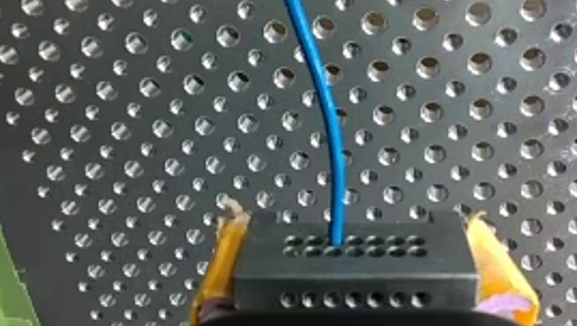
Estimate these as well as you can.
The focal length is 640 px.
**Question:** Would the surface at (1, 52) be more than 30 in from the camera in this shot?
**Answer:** No.

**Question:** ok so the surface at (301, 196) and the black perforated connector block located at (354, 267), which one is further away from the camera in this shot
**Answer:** surface at (301, 196)

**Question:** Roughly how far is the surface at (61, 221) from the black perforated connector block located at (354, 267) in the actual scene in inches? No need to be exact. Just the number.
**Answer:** 11

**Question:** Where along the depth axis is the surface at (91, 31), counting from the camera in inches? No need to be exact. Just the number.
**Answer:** 11

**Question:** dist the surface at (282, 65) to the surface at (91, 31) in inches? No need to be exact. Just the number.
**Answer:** 3

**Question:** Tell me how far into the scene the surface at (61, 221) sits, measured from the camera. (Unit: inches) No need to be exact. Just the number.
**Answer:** 13

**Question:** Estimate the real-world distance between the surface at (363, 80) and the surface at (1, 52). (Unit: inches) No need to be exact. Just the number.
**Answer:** 6

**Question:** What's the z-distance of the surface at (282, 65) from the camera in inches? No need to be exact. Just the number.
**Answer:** 11

